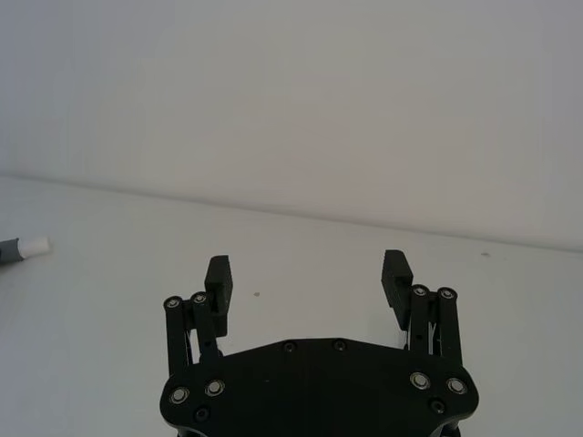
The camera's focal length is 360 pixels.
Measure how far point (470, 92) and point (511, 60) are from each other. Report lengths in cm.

3.9

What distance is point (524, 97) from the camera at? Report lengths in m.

0.318

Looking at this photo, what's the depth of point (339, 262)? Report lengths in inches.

14.2

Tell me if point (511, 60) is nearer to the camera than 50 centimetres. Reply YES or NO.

YES

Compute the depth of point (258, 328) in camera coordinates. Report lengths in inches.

11.3

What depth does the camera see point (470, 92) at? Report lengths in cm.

32.5

